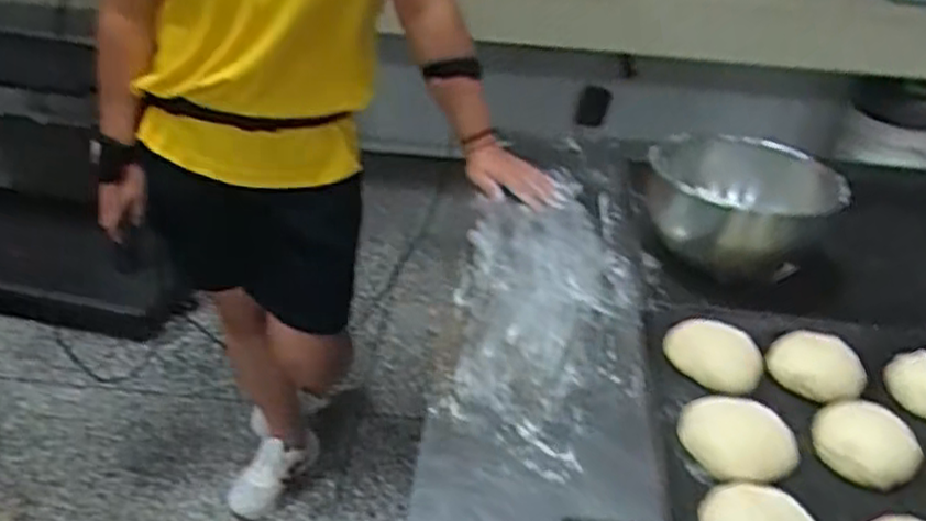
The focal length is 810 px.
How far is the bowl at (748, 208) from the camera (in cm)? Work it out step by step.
Opposite edges: (646, 203), (850, 203)
Actual span ≈ 26.6 cm
Span in pixels = 850 − 646 = 204 px
Distance from the camera = focal length × actual span / span in pixels = 810 × 26.6 / 204 = 105.6 cm
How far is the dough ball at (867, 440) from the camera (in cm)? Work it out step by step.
Opposite edges: (812, 445), (920, 445)
Actual span ≈ 9.8 cm
Span in pixels = 920 − 812 = 108 px
Distance from the camera = focal length × actual span / span in pixels = 810 × 9.8 / 108 = 73.5 cm
